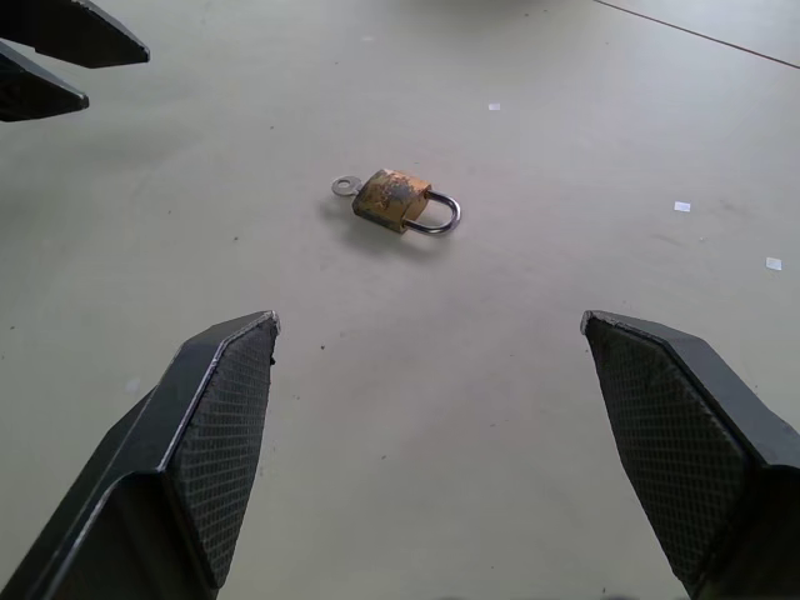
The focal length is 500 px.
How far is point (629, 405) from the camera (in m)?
0.084
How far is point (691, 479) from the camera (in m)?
0.067
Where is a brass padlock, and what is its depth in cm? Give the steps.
Pixel: (393, 199)
Endpoints: (387, 227), (407, 174)
Span in the image = √((407 − 387)² + (227 − 174)²) = 57 px
Real span ≈ 2.5 cm
Distance = focal length × real span ÷ span in the image = 500 × 2.5 ÷ 57 = 21.9 cm
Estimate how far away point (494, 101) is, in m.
0.241
